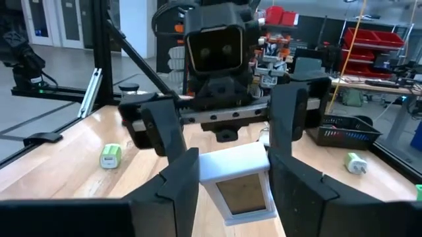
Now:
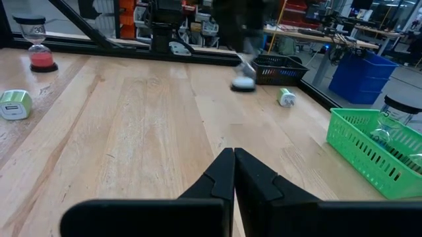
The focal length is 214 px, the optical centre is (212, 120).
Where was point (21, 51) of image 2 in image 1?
[116, 108]
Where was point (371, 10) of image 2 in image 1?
out of view
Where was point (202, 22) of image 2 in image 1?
[261, 76]
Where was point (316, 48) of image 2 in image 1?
[390, 98]
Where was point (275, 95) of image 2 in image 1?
[341, 159]
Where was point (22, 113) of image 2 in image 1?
[114, 163]
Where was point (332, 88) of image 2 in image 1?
[415, 145]
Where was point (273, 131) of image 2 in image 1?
hidden
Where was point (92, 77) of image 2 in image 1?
hidden
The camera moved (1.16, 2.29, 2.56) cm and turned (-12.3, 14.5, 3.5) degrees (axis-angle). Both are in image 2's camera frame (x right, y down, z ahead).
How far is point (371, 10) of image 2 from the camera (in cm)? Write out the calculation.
Match in image 1: out of view, so can't triangulate
Estimated depth ≈ 402.3 cm
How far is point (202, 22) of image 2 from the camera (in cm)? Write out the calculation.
Match in image 1: (261, 76)
Lens distortion: small
With the camera's turn undone = (261, 76) rotated by (12.3, -14.5, -3.5) degrees = (203, 25)
Parallax in y = 25 - 22 = 3 px, too small to triangulate
Estimated depth ≈ 203.0 cm
